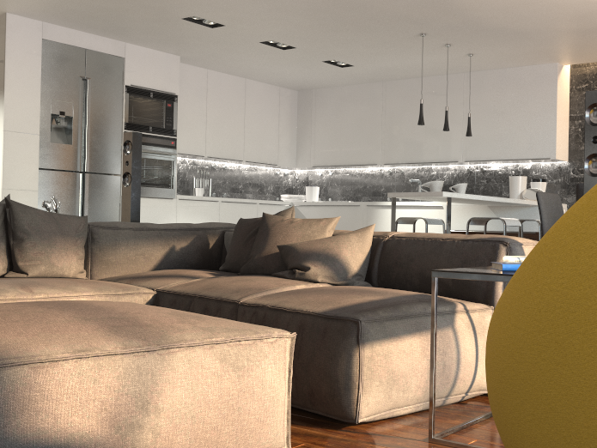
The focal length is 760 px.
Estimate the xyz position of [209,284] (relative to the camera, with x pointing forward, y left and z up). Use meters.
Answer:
(3.51, 0.40, -0.27)

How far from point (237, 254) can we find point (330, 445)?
1.90 m

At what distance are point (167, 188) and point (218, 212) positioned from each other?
75 centimetres

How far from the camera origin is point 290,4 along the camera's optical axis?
6220 millimetres

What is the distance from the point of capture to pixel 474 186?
28.7 feet

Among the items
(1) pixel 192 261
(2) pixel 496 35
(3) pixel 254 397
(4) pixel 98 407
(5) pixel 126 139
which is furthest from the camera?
(2) pixel 496 35

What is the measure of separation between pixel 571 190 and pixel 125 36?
16.0 feet

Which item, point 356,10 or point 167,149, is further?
point 167,149

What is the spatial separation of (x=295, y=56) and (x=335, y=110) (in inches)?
69.4

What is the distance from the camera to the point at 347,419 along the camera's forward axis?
2.59 meters

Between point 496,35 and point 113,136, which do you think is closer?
point 496,35

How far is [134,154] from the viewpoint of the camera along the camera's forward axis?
4957mm

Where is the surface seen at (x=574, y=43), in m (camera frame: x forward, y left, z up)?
(6.94, -2.62, 1.73)

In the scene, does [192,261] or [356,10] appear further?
[356,10]

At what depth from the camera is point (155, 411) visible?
196 centimetres

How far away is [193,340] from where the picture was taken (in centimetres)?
207

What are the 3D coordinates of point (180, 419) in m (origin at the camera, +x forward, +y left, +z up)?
(2.00, 0.30, -0.50)

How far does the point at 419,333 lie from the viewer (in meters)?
2.76

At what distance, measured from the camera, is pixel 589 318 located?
3.11 feet

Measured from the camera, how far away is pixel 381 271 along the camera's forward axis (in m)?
3.55

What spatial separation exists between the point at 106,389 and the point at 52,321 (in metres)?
0.31

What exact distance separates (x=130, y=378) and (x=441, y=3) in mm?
4791

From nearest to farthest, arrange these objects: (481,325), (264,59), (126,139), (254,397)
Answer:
(254,397) → (481,325) → (126,139) → (264,59)
